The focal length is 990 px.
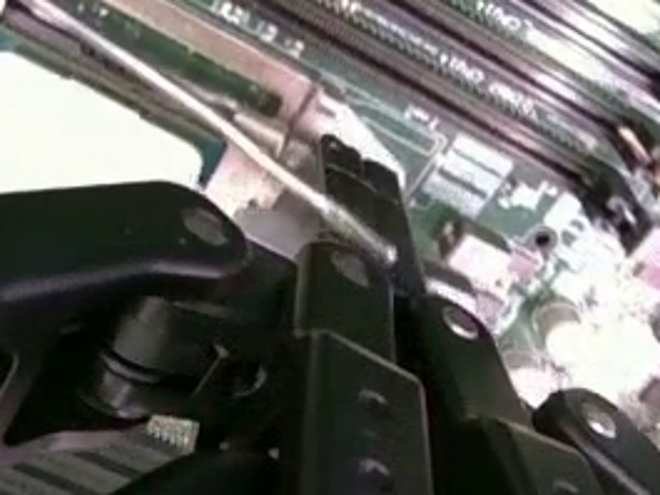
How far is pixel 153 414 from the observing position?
0.109 meters

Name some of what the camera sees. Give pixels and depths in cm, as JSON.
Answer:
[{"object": "cpu", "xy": [36, 128], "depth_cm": 15.7}, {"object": "thin lever", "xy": [170, 80], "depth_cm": 16.1}]

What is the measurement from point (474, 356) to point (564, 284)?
6.4cm

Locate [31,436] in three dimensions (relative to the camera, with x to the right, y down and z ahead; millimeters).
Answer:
(-31, 20, 101)

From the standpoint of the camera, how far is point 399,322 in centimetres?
12.8

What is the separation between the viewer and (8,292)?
0.290 feet

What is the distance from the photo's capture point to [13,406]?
100mm

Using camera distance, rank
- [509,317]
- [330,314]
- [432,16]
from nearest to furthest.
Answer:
[330,314] < [432,16] < [509,317]

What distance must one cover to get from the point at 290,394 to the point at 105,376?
26 millimetres

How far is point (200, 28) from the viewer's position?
6.15 inches

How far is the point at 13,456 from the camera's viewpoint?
0.100 m

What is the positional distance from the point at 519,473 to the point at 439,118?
0.080m

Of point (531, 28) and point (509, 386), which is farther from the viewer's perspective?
point (531, 28)

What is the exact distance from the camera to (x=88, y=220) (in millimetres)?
105

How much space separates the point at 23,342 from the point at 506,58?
95mm

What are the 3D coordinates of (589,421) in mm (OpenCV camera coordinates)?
(31, 21, 121)

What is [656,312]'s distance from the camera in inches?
7.37

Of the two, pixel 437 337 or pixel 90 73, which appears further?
pixel 90 73
